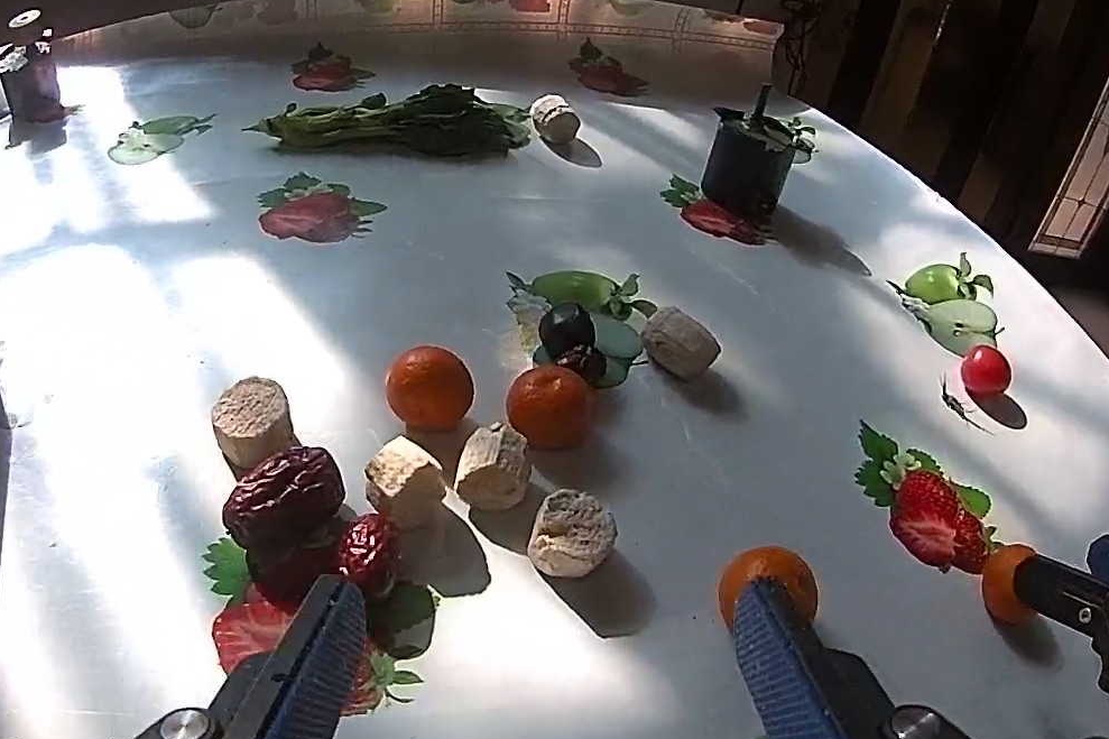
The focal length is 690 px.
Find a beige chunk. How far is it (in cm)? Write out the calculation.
Position in the image: (575, 533)
Edges: (561, 576), (586, 494)
Apparent size = sqrt((586 - 561)**2 + (576 - 494)**2) = 86 px
Physical size ~ 2.9 cm
Distance from the camera = focal length * physical size / apparent size = 690 * 2.9 / 86 = 23.3 cm
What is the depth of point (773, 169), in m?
0.431
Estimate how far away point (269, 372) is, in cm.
27.6
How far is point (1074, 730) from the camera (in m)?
0.198
